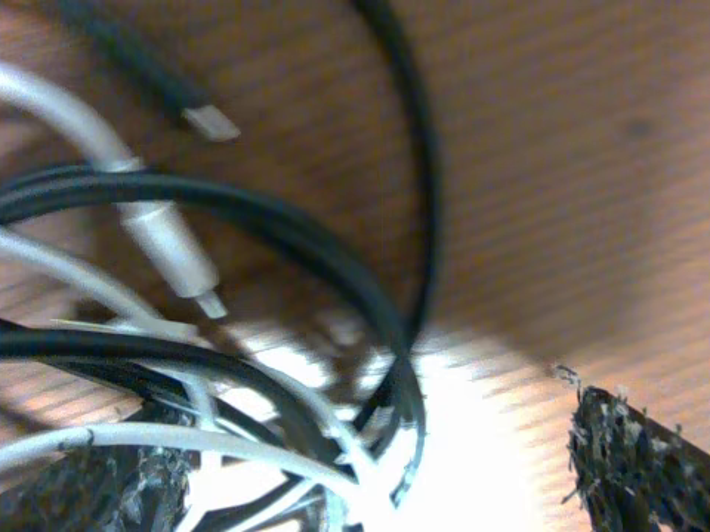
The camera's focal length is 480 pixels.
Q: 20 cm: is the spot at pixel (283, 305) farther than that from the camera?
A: no
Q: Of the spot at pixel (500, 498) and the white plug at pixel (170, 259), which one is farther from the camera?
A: the spot at pixel (500, 498)
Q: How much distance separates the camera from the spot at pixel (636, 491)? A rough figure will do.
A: 7 cm
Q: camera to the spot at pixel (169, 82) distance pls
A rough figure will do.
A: 9 cm
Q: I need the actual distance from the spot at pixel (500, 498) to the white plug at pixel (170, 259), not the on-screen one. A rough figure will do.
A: 10 cm
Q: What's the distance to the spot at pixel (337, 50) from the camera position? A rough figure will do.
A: 9 cm
